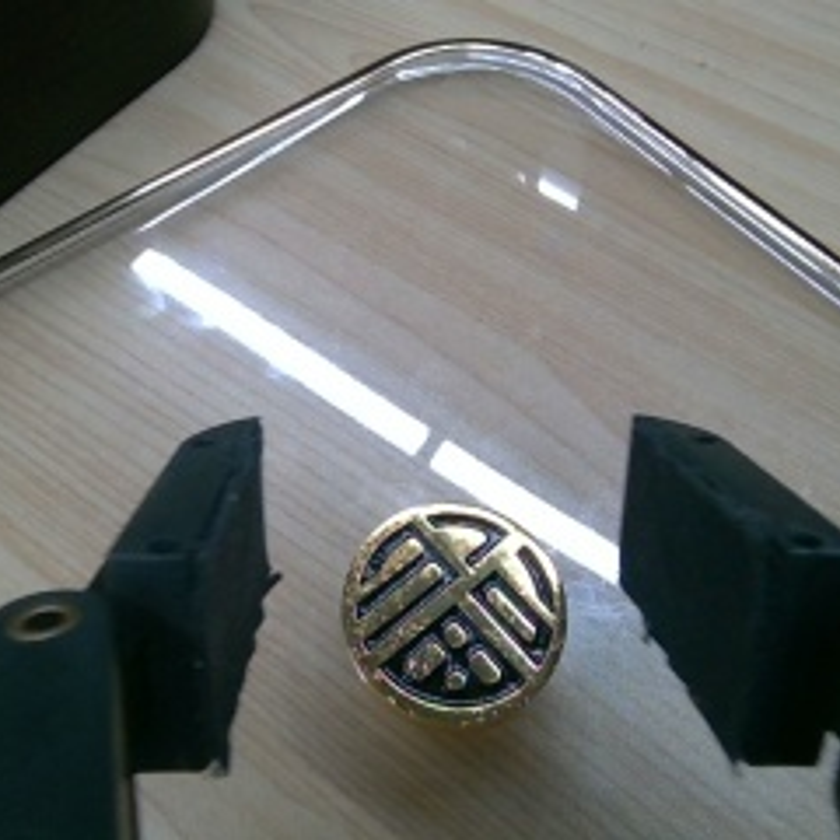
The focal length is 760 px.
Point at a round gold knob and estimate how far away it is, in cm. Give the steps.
Pixel: (456, 600)
Edges: (344, 614), (565, 614)
Size in pixels = 565 - 344 = 221 px
Actual size ≈ 3.2 cm
Distance from the camera = focal length * actual size / size in pixels = 760 * 3.2 / 221 = 11.0 cm
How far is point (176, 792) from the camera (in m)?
0.125
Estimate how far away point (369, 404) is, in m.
0.160
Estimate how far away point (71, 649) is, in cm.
6.1
